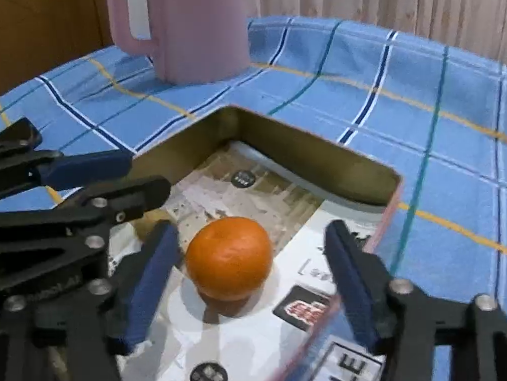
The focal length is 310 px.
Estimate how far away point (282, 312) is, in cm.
14.7
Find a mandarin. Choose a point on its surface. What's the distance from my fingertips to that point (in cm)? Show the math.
Where the fingertips would meet: pixel (250, 233), depth ≈ 12.9 cm
Mandarin: pixel (230, 257), depth ≈ 13.7 cm
Forward = object depth - fingertip depth = 13.7 - 12.9 = 0.8 cm
Right of the fingertips ≈ -0.9 cm
Down from the fingertips ≈ 1.4 cm
Distance = sqrt(forward^2 + right^2 + down^2) = sqrt(0.8^2 + (-0.9)^2 + 1.4^2) = 1.8 cm
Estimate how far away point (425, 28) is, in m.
1.249
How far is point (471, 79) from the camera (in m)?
0.283
